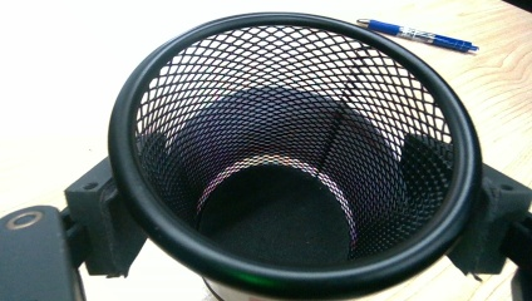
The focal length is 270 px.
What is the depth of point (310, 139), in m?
0.14
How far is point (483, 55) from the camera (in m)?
0.33
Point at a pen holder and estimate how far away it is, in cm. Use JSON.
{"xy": [294, 152], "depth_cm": 14.5}
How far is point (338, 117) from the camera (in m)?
0.12
